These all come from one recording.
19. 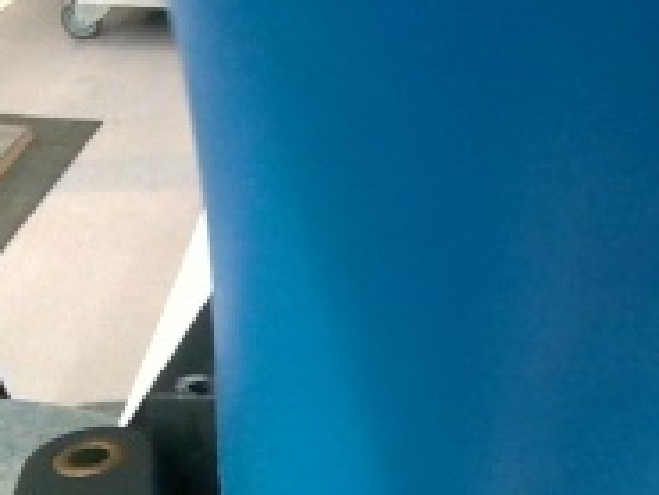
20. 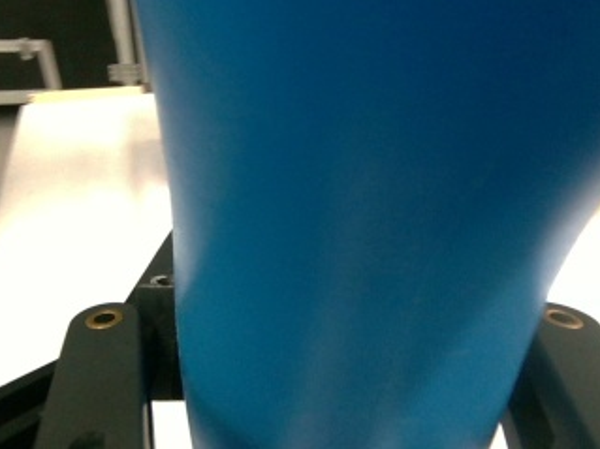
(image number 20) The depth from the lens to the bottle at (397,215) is 4 centimetres.
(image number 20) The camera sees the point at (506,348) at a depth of 6 centimetres.
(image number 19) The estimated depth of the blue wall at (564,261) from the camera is 4 centimetres.
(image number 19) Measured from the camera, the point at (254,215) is 5 centimetres away.
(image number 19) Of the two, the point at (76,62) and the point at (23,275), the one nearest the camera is the point at (23,275).
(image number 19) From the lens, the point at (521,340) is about 5 centimetres away.
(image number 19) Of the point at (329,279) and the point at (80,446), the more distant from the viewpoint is the point at (80,446).
